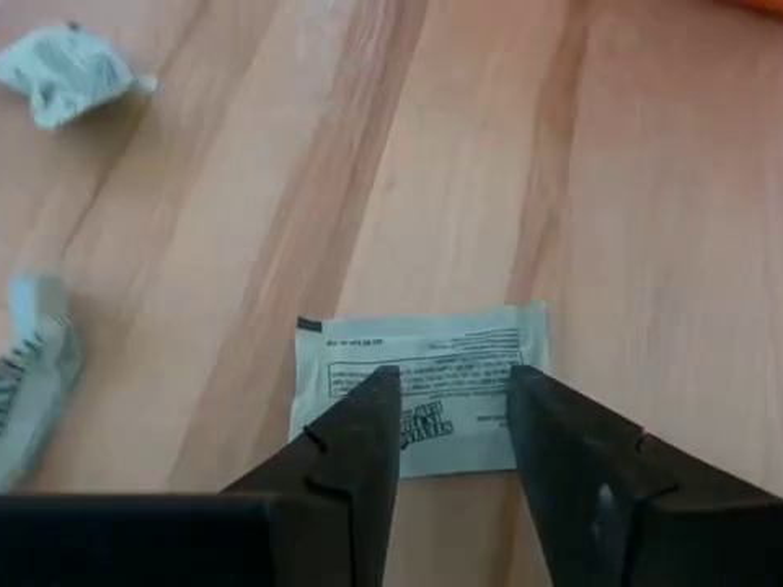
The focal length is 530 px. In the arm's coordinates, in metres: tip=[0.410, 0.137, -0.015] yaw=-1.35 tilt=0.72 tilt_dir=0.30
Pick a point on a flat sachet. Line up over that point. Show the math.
Flat sachet: pixel (424, 392)
Where the gripper would land: (454, 387)
Error right in the picture ≈ -0.006 m
Error up in the picture ≈ -0.002 m
Picture right, in the arm's axes = (cos(yaw), sin(yaw)) = (cos(-1.35), sin(-1.35)) = (0.219, -0.976)
Picture up, in the arm's axes = (-sin(yaw), cos(yaw)) = (0.976, 0.219)
Move = error right * picture right + error up * picture up = -0.006 * (0.219, -0.976) + (-0.002) * (0.976, 0.219) = (-0.003, 0.005) m
Target = tip + move = (0.410, 0.137) + (-0.003, 0.005) = (0.407, 0.142) m
Length of the move = sqrt((-0.003)^2 + 0.005^2) = 0.006 m
Lined up before the move (within 0.02 m)? 0.006 < 0.02, so yes
